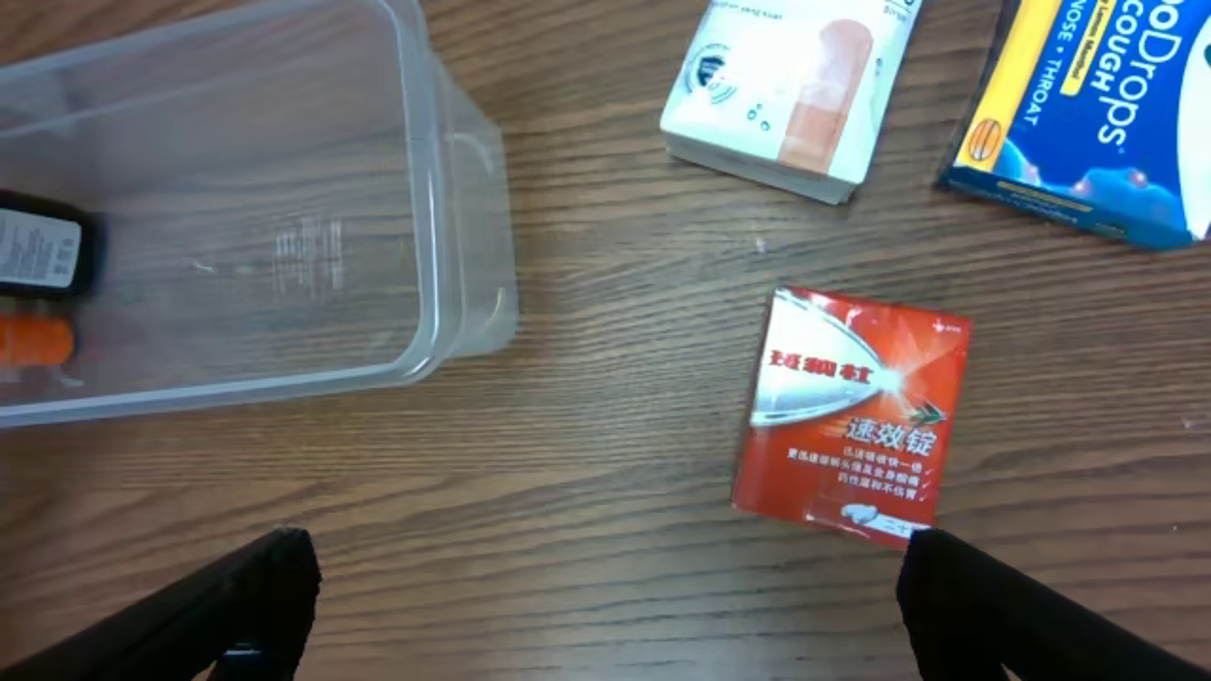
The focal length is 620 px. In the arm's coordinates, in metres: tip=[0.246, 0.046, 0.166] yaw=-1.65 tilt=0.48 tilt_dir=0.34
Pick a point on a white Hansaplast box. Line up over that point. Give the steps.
White Hansaplast box: at (780, 95)
Where the gripper would land: (685, 420)
Gap right in the image ≈ 0.037 m
Gap up in the image ≈ 0.125 m
Image right, in the arm's axes = (cos(yaw), sin(yaw)) = (cos(-1.65), sin(-1.65)) = (-0.079, -0.997)
Image up, in the arm's axes = (-sin(yaw), cos(yaw)) = (0.997, -0.079)
Move = gap right · image right + gap up · image up = 0.037 · (-0.079, -0.997) + 0.125 · (0.997, -0.079) = (0.122, -0.047) m
New position = tip + move = (0.246, 0.046) + (0.122, -0.047) = (0.368, -0.001) m
Length of the move = √(0.122² + (-0.047)²) = 0.131 m
Already lined up (within 0.02 m)? 0.131 ≥ 0.02, so no
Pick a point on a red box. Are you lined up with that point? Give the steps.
Red box: at (863, 360)
Where the gripper would land: (685, 420)
Gap right in the image ≈ 0.067 m
Gap up in the image ≈ 0.028 m
Image right, in the arm's axes = (cos(yaw), sin(yaw)) = (cos(-1.65), sin(-1.65)) = (-0.079, -0.997)
Image up, in the arm's axes = (-sin(yaw), cos(yaw)) = (0.997, -0.079)
Move = gap right · image right + gap up · image up = 0.067 · (-0.079, -0.997) + 0.028 · (0.997, -0.079) = (0.023, -0.069) m
New position = tip + move = (0.246, 0.046) + (0.023, -0.069) = (0.269, -0.023) m
Length of the move = √(0.023² + (-0.069)²) = 0.073 m
Lined up (within 0.02 m)? 0.073 ≥ 0.02, so no
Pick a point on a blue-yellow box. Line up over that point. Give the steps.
Blue-yellow box: at (1083, 144)
Where the gripper would land: (685, 420)
Gap right in the image ≈ 0.136 m
Gap up in the image ≈ 0.102 m
Image right, in the arm's axes = (cos(yaw), sin(yaw)) = (cos(-1.65), sin(-1.65)) = (-0.079, -0.997)
Image up, in the arm's axes = (-sin(yaw), cos(yaw)) = (0.997, -0.079)
Move = gap right · image right + gap up · image up = 0.136 · (-0.079, -0.997) + 0.102 · (0.997, -0.079) = (0.091, -0.144) m
New position = tip + move = (0.246, 0.046) + (0.091, -0.144) = (0.337, -0.098) m
Length of the move = √(0.091² + (-0.144)²) = 0.170 m
Already lined up (within 0.02 m)? 0.170 ≥ 0.02, so no
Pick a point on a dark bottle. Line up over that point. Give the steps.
Dark bottle: at (48, 229)
Where the gripper would land: (685, 420)
Gap right in the image ≈ -0.324 m
Gap up in the image ≈ 0.092 m
Image right, in the arm's axes = (cos(yaw), sin(yaw)) = (cos(-1.65), sin(-1.65)) = (-0.079, -0.997)
Image up, in the arm's axes = (-sin(yaw), cos(yaw)) = (0.997, -0.079)
Move = gap right · image right + gap up · image up = -0.324 · (-0.079, -0.997) + 0.092 · (0.997, -0.079) = (0.117, 0.316) m
New position = tip + move = (0.246, 0.046) + (0.117, 0.316) = (0.363, 0.362) m
Length of the move = √(0.117² + 0.316²) = 0.337 m
Already lined up (within 0.02 m)? 0.337 ≥ 0.02, so no
